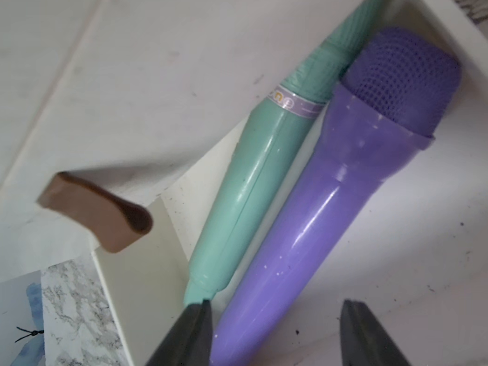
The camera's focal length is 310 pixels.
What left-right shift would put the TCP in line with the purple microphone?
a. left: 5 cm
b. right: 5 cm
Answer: b. right: 5 cm
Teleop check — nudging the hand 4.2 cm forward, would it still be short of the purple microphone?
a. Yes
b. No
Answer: a. Yes
